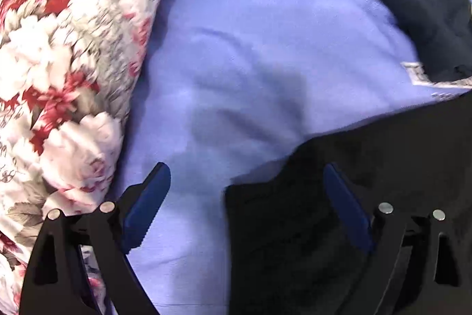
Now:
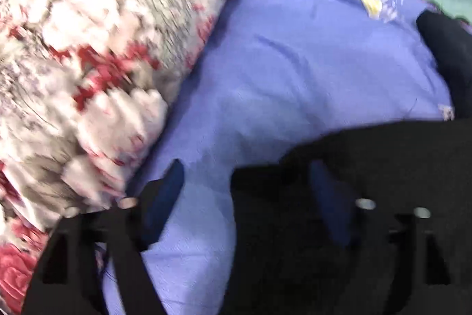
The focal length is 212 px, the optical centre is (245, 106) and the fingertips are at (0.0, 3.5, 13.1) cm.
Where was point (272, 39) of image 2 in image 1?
[214, 29]
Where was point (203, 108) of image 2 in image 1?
[160, 110]
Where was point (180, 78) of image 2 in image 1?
[126, 90]
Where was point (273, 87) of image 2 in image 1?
[221, 78]
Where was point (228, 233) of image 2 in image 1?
[214, 233]
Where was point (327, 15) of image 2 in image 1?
out of view
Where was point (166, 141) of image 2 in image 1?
[130, 152]
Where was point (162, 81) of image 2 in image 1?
[108, 100]
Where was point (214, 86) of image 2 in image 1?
[166, 87]
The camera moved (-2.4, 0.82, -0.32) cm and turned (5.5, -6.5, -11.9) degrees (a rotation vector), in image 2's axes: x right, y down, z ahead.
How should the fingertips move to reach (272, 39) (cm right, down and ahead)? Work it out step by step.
In image 1: (214, 29)
Lens distortion: too large to triangulate
Estimated depth ≈ 22.5 cm
Right of the camera ≈ 3.0 cm
Down from the camera ≈ -7.4 cm
From the fingertips = (right, down, depth) - fingertips = (3.0, -7.4, 22.5) - (0.0, 3.5, 13.1) = (3.0, -10.9, 9.4) cm
Between the fingers? no
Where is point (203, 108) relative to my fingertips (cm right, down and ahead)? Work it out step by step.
In image 1: (160, 110)
Lens distortion: too large to triangulate
Estimated depth ≈ 20.3 cm
Right of the camera = (x - centre x) · depth / focal length = (203 - 245) · 20.3 / 212 = -4.0 cm
Down from the camera = (y - centre y) · depth / focal length = (108 - 106) · 20.3 / 212 = 0.2 cm
From the fingertips = (right, down, depth) - fingertips = (-4.0, 0.2, 20.3) - (0.0, 3.5, 13.1) = (-4.0, -3.3, 7.2) cm
Between the fingers? no
